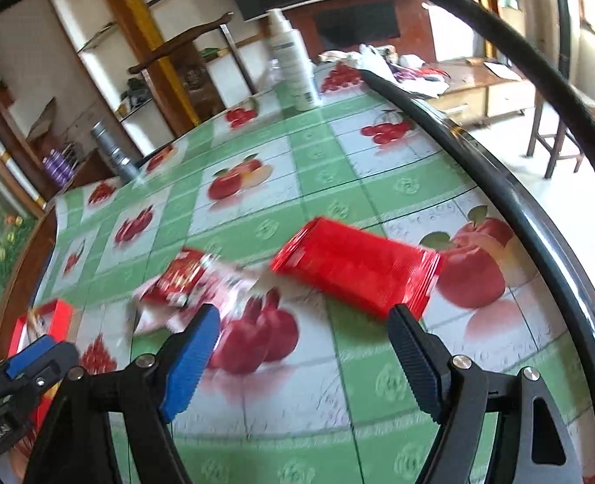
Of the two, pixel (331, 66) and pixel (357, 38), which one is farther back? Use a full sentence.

In terms of distance to the camera, between pixel (331, 66) and pixel (357, 38) the larger belongs to pixel (357, 38).

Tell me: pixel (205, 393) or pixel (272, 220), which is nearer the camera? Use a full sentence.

Between pixel (205, 393) and pixel (272, 220), the one that comes first in depth is pixel (205, 393).

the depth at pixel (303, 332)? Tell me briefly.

The image puts pixel (303, 332) at a depth of 17.2 centimeters.

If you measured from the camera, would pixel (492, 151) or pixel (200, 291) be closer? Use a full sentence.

Looking at pixel (492, 151) and pixel (200, 291), what sits nearer the lens is pixel (200, 291).

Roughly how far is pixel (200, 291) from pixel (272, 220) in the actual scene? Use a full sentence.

Pixel (272, 220) lies at a distance from pixel (200, 291) of about 9.5 centimeters.

